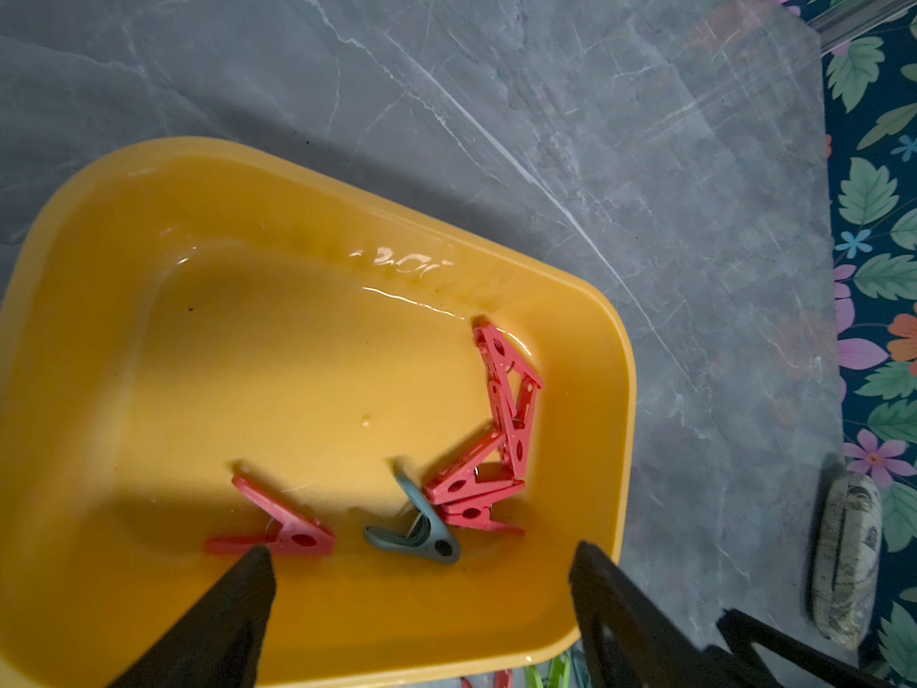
**After going 9.7 cm forward, am I still short of the red clothespin seen at [297, 536]?
(A) No (B) Yes**
(A)

**Q: lateral offset of the red clothespin seen at [297, 536] from the end effector's fingertips.
(A) left 6.3 cm (B) right 6.3 cm**
(A)

